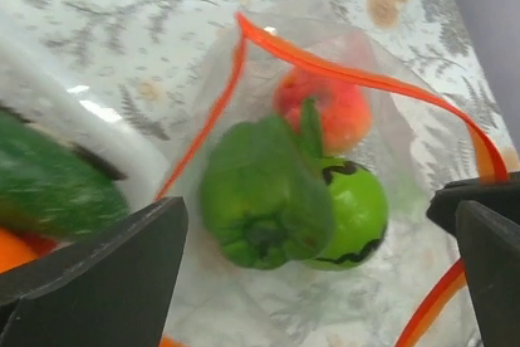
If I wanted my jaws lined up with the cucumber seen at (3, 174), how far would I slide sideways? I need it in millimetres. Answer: Lining my fingers up with the cucumber seen at (3, 174) takes a sideways move of 131 millimetres to the left.
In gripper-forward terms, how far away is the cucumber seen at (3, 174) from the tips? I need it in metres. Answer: Counting only the direction the gripper points, the cucumber seen at (3, 174) is ahead of the jaw tips by 0.039 metres.
